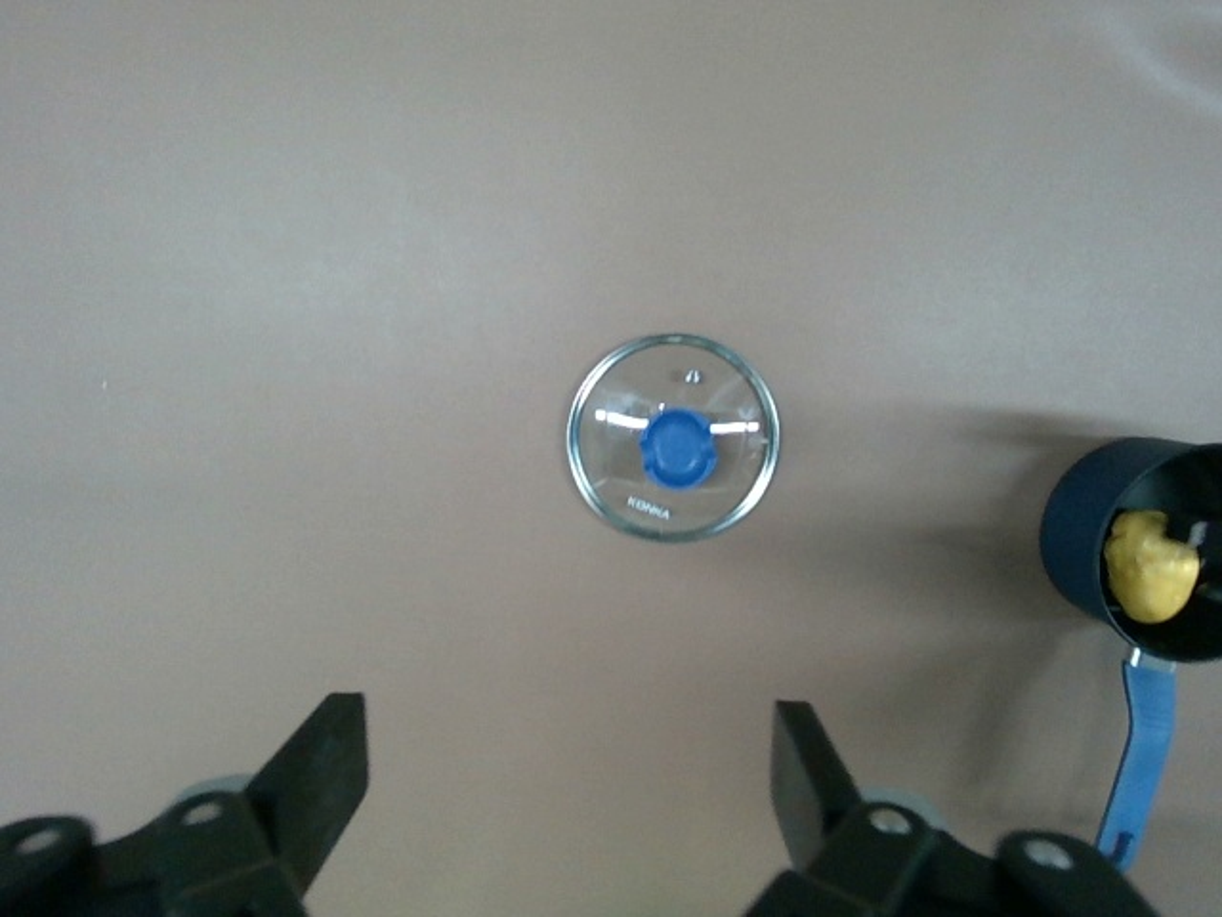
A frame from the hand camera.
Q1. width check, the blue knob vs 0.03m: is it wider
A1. Yep

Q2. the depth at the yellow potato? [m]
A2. 0.559

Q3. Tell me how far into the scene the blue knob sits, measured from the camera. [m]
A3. 0.558

